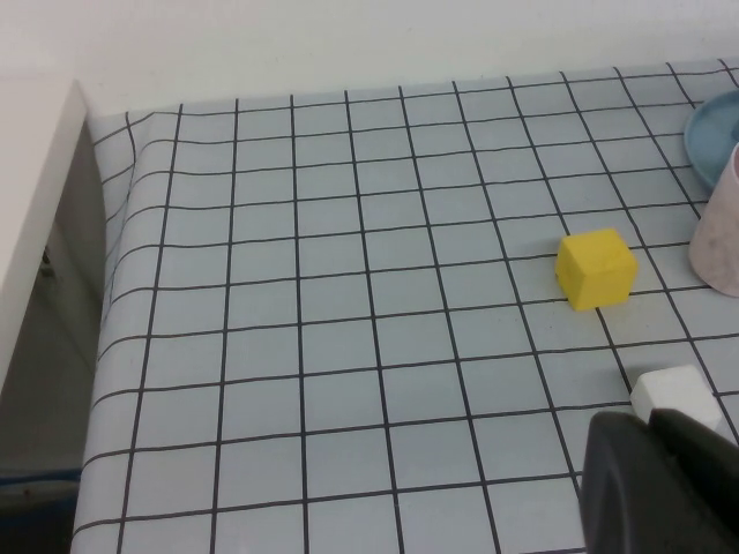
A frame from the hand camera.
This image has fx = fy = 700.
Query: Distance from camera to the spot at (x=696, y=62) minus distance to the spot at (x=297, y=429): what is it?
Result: About 274 mm.
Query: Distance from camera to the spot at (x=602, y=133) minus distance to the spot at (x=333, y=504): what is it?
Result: About 236 mm.
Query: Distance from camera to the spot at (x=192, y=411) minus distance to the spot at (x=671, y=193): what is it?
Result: About -131 mm.
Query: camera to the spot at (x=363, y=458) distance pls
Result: 420 mm, roughly.
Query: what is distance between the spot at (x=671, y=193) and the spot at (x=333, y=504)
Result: roughly 376 mm
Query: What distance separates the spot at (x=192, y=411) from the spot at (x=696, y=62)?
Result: Approximately 594 mm.
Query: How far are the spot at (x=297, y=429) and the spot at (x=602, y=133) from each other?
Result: It's about 395 mm.
